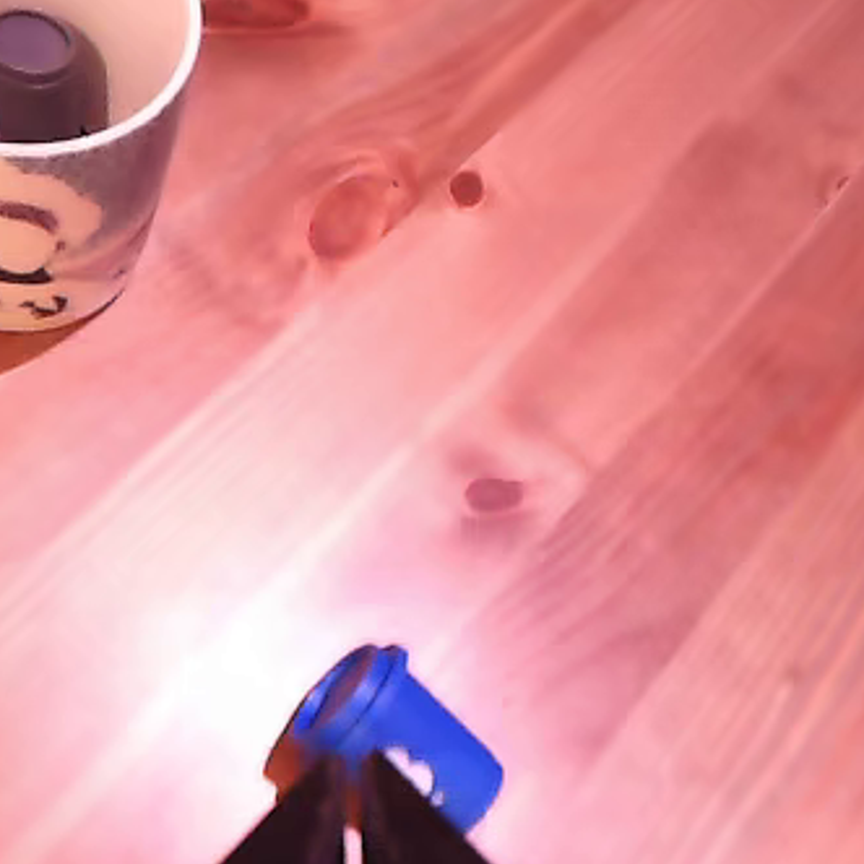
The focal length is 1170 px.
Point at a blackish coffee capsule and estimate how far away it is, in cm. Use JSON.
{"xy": [37, 79], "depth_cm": 28.2}
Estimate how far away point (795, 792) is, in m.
0.31
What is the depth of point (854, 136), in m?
0.40
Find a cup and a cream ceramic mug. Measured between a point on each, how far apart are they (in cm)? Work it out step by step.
Cup: at (365, 709), depth ≈ 25.9 cm
Cream ceramic mug: at (19, 235), depth ≈ 26.5 cm
Offset in the image plane ≈ 13.2 cm
Depth offset = 26.5 − 25.9 = 0.6 cm
Straight-line distance = √(offset in the image plane² + depth offset²) = √(13.2² + 0.6²) = 13.2 cm
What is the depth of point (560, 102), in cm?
38.2
